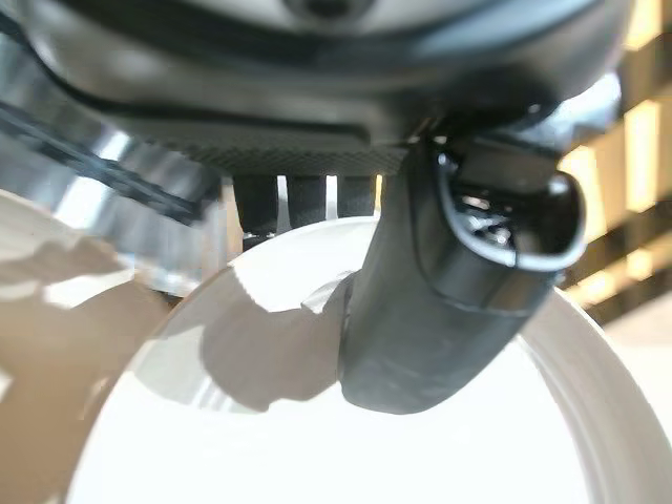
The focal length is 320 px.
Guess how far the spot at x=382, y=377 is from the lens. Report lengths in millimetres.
82 mm

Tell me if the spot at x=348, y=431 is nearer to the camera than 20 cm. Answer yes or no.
yes

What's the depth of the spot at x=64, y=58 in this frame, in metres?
0.046 m

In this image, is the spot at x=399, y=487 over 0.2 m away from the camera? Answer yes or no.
no

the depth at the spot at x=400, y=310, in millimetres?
64 mm

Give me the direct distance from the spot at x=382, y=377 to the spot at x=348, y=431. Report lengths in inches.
1.3 in

